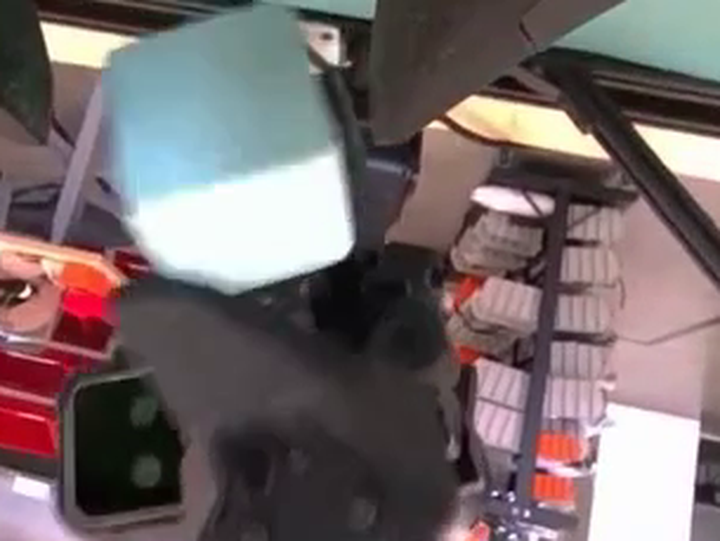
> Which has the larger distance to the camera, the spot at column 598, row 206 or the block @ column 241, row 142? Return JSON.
{"value": "spot at column 598, row 206"}
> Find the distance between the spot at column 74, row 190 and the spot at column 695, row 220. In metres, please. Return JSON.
{"value_m": 2.45}
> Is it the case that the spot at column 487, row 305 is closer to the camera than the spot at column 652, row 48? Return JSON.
{"value": false}
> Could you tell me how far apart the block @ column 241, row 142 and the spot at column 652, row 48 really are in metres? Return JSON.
{"value_m": 0.53}
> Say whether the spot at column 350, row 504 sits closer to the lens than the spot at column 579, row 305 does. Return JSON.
{"value": true}
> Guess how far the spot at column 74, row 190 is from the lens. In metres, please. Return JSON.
{"value_m": 2.64}
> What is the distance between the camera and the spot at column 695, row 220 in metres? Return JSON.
{"value_m": 0.55}
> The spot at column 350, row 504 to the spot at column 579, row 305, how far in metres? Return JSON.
{"value_m": 2.67}
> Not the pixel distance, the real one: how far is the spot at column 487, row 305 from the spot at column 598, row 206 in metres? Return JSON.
{"value_m": 0.52}
